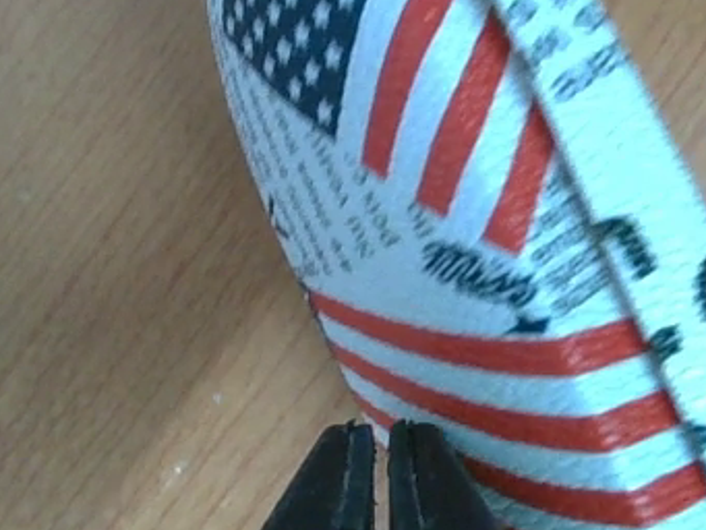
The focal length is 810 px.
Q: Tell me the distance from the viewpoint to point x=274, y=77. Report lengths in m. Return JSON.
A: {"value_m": 0.085}
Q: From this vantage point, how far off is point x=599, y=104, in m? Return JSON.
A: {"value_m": 0.065}
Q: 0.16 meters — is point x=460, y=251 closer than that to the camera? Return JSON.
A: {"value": true}
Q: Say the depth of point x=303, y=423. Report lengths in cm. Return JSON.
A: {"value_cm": 13.7}
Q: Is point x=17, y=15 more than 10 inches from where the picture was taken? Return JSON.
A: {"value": false}
